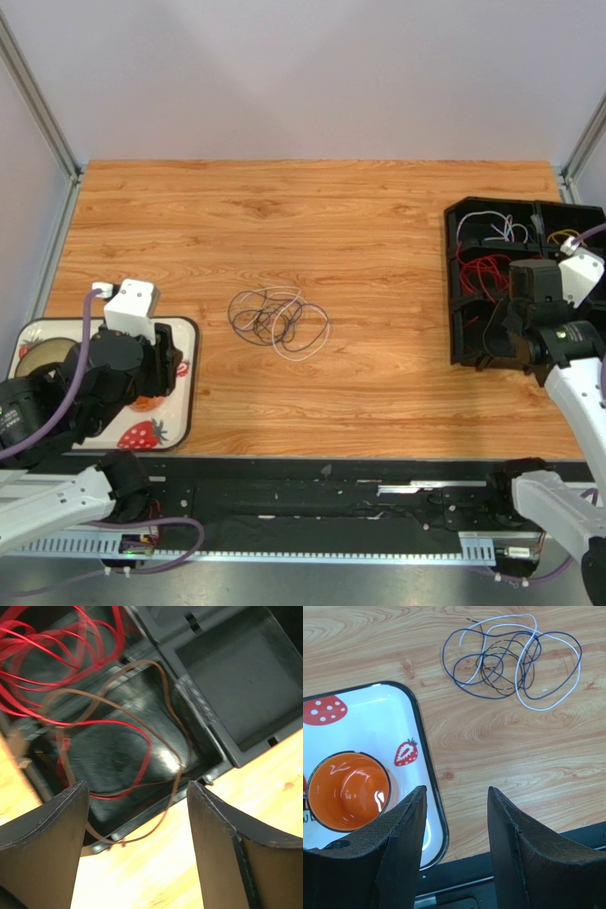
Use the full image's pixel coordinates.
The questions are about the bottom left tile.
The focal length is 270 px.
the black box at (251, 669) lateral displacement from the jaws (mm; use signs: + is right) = 127
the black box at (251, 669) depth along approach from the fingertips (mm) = 184
